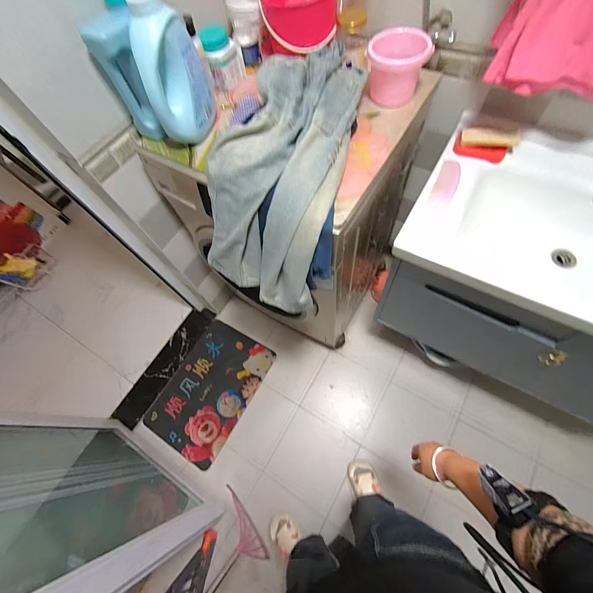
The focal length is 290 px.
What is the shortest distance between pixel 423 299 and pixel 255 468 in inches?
39.14

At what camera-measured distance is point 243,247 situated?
2.161 ft

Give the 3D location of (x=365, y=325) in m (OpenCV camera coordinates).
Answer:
(0.333, 0.140, 1.404)

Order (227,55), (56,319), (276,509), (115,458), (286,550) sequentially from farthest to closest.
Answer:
1. (56,319)
2. (115,458)
3. (276,509)
4. (286,550)
5. (227,55)

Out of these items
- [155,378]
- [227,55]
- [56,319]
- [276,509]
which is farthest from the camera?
[56,319]

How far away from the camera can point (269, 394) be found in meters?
1.36

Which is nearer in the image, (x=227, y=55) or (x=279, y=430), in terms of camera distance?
(x=227, y=55)

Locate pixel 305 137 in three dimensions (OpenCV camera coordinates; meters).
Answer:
(0.017, -0.317, 0.578)

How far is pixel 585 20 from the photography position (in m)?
0.53

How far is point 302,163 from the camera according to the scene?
57.0 centimetres

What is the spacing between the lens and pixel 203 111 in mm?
700

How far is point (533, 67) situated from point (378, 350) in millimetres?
1067

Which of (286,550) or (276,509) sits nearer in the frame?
(286,550)

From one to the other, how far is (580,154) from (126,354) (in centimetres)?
190.2

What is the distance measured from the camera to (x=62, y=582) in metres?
0.52

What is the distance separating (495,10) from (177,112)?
30.17 inches

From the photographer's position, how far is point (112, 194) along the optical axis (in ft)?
2.62

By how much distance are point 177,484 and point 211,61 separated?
58.88 inches

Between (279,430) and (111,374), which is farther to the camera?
(111,374)

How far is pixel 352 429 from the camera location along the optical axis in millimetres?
1270

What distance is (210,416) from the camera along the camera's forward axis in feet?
4.42

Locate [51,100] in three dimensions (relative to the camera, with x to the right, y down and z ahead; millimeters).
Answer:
(-513, -409, 608)

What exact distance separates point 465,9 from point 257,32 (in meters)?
0.51
